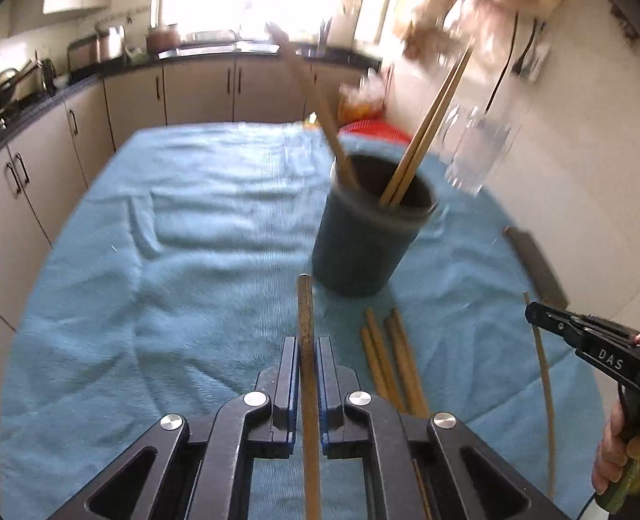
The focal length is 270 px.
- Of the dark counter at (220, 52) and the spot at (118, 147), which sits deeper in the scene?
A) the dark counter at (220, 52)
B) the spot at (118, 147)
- B
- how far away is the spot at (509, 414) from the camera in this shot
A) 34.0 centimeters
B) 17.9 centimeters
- B
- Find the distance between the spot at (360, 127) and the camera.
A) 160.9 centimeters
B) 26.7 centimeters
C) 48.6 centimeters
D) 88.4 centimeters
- D
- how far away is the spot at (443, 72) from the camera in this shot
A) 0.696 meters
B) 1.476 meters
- A
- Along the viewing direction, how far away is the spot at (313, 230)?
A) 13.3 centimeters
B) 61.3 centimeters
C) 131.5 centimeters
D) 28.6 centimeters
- D
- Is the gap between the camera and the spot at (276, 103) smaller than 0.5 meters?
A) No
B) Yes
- A
